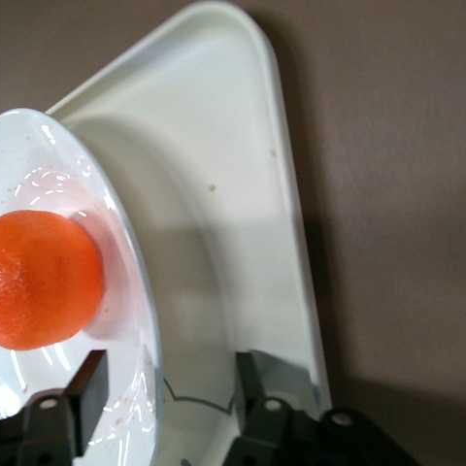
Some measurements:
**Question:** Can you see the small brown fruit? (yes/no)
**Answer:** no

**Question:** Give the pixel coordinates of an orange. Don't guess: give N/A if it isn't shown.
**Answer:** (x=33, y=280)

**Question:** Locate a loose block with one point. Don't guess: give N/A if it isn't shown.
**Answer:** N/A

